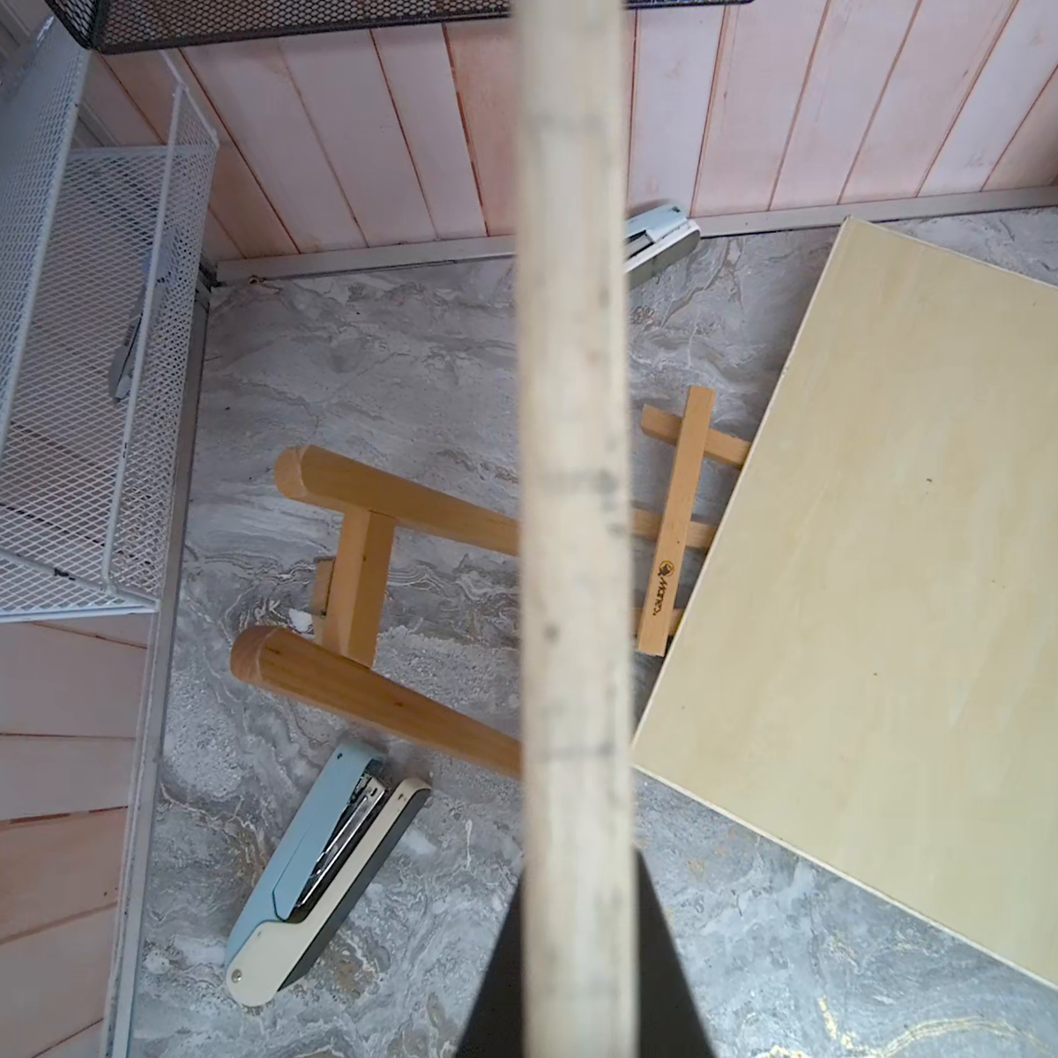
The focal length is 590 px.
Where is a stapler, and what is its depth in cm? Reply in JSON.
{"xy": [353, 817], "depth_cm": 39.5}
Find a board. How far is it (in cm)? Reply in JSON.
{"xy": [895, 707], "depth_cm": 38.3}
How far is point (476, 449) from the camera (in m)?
0.500
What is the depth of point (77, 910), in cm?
39.9
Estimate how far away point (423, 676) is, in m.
0.451
